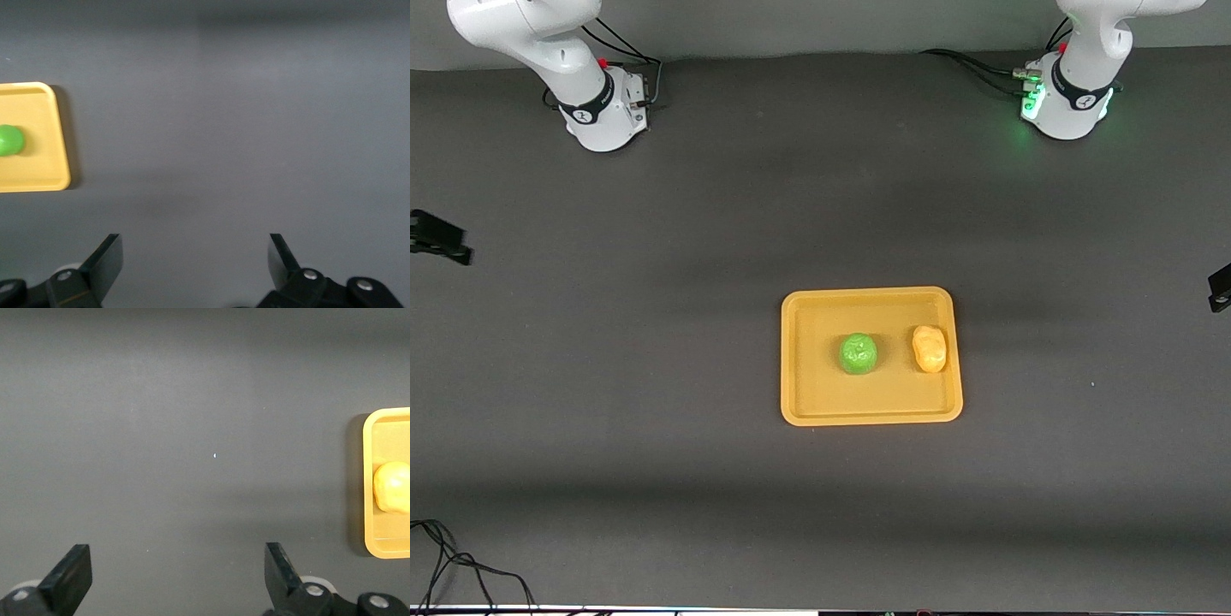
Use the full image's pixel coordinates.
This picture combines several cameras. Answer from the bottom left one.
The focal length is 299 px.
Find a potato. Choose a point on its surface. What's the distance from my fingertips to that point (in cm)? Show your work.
Where the fingertips would meet: at (178, 562), depth ≈ 16.4 cm
Potato: at (395, 486), depth ≈ 48.6 cm
Forward = object depth - fingertip depth = 48.6 - 16.4 = 32.2 cm
Right of the fingertips ≈ 33.6 cm
Down from the fingertips ≈ -0.3 cm
Total distance = sqrt(forward^2 + right^2 + down^2) = sqrt(32.2^2 + 33.6^2 + (-0.3)^2) = 46.5 cm
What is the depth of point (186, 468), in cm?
54.8
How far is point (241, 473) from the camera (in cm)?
54.6
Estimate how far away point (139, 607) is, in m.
0.57
